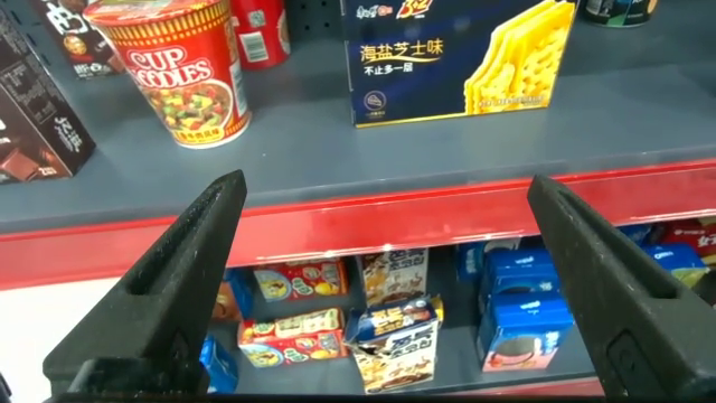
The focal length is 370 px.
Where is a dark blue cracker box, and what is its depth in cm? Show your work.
Pixel: (520, 272)
Endpoints: (507, 251), (519, 293)
Apparent span = sqrt((519 - 507)^2 + (293 - 251)^2) = 44 px
True span ≈ 6.3 cm
Distance from the camera = focal length * true span / apparent span = 370 * 6.3 / 44 = 53.0 cm
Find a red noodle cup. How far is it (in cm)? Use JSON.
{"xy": [172, 38], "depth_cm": 23.3}
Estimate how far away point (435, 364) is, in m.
0.58
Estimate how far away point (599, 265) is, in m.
0.09
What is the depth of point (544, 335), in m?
0.49
